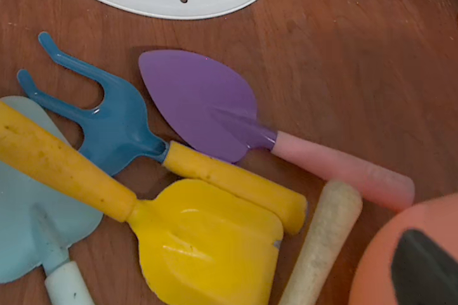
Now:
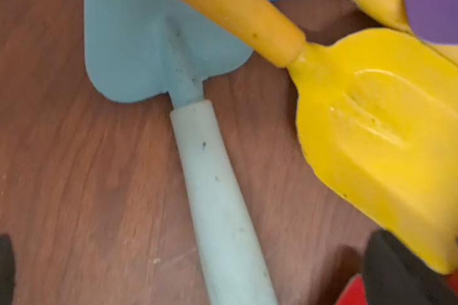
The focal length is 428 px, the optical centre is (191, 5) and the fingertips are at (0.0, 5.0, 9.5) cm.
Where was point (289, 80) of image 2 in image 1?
[130, 230]
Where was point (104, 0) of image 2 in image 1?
out of view
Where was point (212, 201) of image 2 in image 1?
out of view
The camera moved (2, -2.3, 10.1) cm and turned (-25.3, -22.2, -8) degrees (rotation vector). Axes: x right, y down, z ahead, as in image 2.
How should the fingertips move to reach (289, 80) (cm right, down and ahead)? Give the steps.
Same point in image 1: (130, 230)
Lens distortion: small, but non-square pixels can throw off triangulation
Estimated depth ≈ 18.6 cm
Right of the camera ≈ 4.3 cm
Down from the camera ≈ 3.1 cm
From the fingertips = (right, down, depth) - fingertips = (4.3, 3.1, 18.6) - (0.0, 5.0, 9.5) = (4.3, -1.9, 9.1) cm
Between the fingers? no
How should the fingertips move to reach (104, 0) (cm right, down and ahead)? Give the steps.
Same point in image 1: out of view, so can't triangulate
Estimated depth ≈ 17.5 cm
Right of the camera = (x - centre x) * depth / focal length = (104 - 191) * 17.5 / 428 = -3.6 cm
Down from the camera = (y - centre y) * depth / focal length = (0 - 5) * 17.5 / 428 = -0.2 cm
From the fingertips = (right, down, depth) - fingertips = (-3.6, -0.2, 17.5) - (0.0, 5.0, 9.5) = (-3.6, -5.2, 8.0) cm
Between the fingers? no
